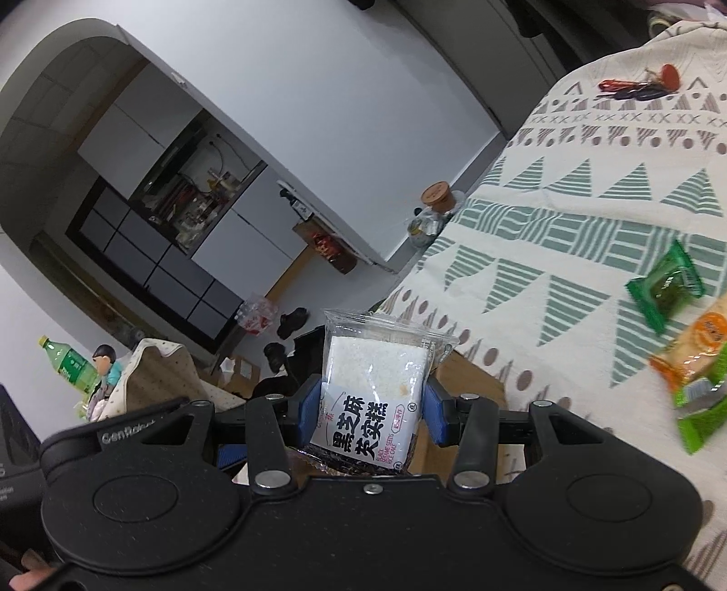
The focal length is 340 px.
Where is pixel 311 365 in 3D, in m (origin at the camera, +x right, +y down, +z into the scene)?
(-0.196, 0.210, 1.052)

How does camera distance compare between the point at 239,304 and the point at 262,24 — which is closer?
the point at 262,24

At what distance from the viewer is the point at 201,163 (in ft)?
8.190

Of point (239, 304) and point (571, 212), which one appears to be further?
point (239, 304)

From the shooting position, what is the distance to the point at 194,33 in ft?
2.946

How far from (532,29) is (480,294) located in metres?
0.797

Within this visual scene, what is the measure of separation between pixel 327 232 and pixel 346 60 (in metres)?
0.905

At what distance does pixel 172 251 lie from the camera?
8.663 ft

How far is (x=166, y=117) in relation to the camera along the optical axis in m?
1.971

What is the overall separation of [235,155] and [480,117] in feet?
6.854

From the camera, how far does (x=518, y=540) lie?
39 millimetres

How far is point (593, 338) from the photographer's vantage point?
0.229 meters

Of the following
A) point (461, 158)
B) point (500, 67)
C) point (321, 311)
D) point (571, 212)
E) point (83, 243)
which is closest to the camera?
point (571, 212)

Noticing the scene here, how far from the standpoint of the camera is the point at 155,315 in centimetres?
265.2

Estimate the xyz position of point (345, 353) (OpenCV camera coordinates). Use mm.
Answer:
(-11, 21, 132)

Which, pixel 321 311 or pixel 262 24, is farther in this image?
pixel 321 311

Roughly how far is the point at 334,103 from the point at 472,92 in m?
0.705

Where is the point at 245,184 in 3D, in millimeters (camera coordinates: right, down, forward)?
(-944, -849, 2298)

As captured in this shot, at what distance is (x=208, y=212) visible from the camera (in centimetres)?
232.2

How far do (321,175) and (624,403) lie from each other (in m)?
1.304

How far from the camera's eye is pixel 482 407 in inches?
3.51

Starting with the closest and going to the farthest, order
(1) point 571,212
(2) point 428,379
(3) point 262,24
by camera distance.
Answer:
(2) point 428,379 → (1) point 571,212 → (3) point 262,24

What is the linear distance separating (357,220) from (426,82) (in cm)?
72.7
